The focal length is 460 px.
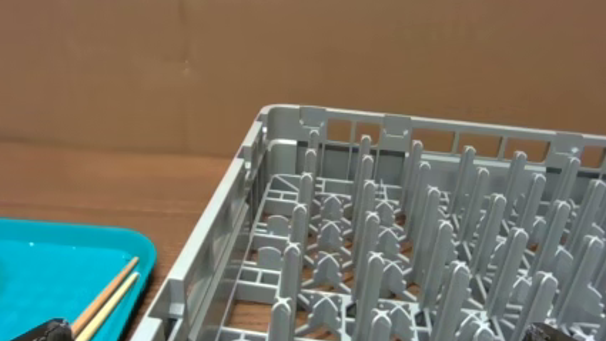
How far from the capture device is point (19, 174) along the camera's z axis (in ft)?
1.778

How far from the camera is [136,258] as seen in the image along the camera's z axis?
401mm

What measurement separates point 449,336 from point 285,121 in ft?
0.948

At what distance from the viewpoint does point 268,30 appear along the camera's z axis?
0.550 m

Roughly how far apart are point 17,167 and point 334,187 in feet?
1.267

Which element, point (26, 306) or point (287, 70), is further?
point (287, 70)

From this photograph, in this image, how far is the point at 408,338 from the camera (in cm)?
35.0

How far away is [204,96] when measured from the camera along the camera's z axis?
0.586 m

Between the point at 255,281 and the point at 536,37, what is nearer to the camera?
the point at 255,281

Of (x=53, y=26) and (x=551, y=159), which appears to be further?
(x=53, y=26)

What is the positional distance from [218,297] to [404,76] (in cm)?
37.4

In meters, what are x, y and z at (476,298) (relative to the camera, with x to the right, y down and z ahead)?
(0.148, 0.109, 0.391)

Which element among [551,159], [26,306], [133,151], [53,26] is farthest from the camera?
[133,151]

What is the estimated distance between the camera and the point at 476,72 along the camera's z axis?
563 millimetres

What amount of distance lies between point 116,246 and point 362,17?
0.365 metres

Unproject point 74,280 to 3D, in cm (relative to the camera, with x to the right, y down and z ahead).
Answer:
(-18.8, 9.1, 37.5)

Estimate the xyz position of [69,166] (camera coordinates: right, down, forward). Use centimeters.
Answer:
(-29.2, -0.5, 57.1)

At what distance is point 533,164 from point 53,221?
50.8 cm

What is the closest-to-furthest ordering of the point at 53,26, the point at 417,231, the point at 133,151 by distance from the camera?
the point at 417,231 → the point at 53,26 → the point at 133,151

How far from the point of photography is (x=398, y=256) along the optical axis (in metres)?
0.431

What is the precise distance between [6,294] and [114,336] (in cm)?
11.5

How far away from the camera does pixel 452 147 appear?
1.695 ft

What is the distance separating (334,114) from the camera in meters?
0.512
